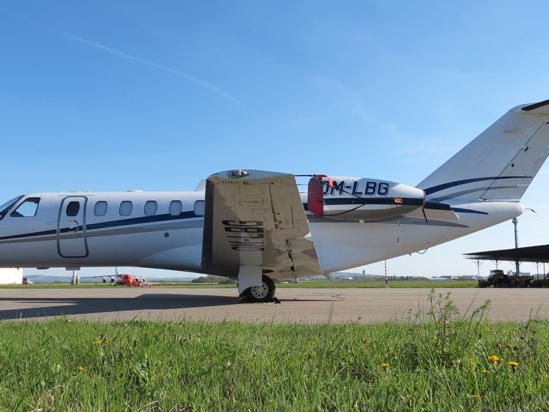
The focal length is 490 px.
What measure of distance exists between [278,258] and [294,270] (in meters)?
1.09

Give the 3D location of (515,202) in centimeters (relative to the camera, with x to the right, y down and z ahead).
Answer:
(672, -8, 1361)

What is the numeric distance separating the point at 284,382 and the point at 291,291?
21621 millimetres

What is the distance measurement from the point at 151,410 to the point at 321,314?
22.0 ft

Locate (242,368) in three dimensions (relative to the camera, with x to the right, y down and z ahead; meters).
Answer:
(-0.20, 1.03, 3.04)

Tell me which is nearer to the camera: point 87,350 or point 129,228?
point 87,350

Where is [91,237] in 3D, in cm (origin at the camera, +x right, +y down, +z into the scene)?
(-521, 91, 1388)

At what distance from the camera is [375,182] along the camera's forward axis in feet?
41.1

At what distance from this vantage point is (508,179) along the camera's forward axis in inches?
534

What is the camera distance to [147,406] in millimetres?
2238

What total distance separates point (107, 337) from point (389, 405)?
2.85 m

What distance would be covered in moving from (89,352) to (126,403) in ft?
4.71

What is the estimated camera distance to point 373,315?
8.67 m

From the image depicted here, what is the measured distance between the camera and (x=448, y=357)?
3.25 m

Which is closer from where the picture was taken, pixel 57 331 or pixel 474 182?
pixel 57 331

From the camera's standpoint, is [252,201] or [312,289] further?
[312,289]

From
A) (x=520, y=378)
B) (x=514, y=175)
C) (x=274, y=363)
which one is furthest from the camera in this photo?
(x=514, y=175)

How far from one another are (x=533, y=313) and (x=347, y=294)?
10261mm

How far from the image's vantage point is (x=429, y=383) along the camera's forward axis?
2.59 metres

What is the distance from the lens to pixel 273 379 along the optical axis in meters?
2.70

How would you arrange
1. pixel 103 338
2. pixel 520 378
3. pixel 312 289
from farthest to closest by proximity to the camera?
pixel 312 289
pixel 103 338
pixel 520 378

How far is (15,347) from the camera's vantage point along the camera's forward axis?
12.3 feet

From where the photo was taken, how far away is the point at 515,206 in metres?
13.5
